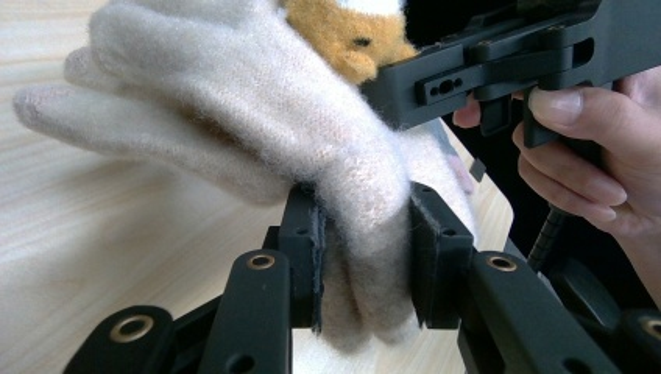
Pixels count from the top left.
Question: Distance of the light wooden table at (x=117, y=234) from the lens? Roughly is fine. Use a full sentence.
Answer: As far as I can tell, the light wooden table at (x=117, y=234) is 188 mm from the camera.

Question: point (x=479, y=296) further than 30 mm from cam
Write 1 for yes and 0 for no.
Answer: 1

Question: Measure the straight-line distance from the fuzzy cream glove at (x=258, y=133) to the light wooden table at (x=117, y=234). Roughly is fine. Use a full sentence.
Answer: The real-world distance between the fuzzy cream glove at (x=258, y=133) and the light wooden table at (x=117, y=234) is approximately 151 mm.

